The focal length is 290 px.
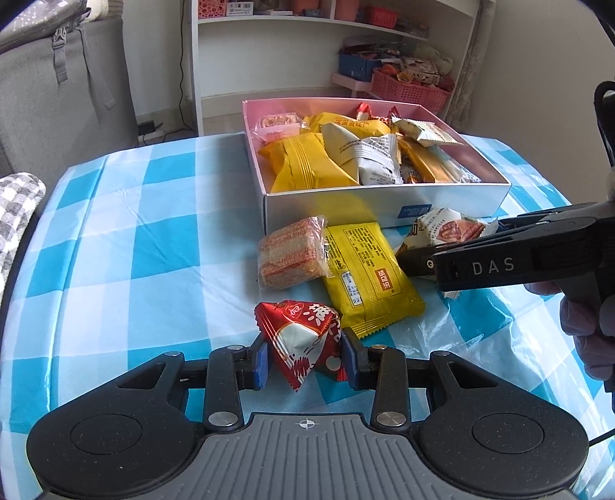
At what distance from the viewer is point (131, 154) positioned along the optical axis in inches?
11.00

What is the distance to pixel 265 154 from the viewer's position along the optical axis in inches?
9.92

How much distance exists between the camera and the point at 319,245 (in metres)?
0.172

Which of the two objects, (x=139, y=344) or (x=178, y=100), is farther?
(x=178, y=100)

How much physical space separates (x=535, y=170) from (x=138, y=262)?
0.615 meters

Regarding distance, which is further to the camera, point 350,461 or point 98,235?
point 98,235

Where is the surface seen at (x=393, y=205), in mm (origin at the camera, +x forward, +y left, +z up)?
(215, -67, 48)

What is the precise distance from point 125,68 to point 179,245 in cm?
93.8

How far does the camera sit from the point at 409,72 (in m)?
0.807

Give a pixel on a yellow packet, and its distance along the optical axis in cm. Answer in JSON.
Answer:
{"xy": [365, 277], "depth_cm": 17.8}

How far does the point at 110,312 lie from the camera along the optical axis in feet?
0.524

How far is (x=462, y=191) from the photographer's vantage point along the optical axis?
0.223 metres

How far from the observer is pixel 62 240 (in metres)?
0.189

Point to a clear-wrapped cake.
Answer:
(290,257)

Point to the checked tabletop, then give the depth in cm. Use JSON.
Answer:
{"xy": [134, 238], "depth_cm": 20.2}

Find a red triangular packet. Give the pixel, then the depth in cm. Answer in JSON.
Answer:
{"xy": [303, 340], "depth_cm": 12.5}

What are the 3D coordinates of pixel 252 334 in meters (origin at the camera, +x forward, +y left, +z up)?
(0.168, 0.034, -0.041)

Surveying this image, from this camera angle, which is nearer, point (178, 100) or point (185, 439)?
point (185, 439)

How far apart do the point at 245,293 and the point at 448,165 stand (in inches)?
9.80

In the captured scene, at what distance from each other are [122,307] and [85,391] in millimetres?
64

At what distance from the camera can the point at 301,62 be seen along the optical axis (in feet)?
3.324
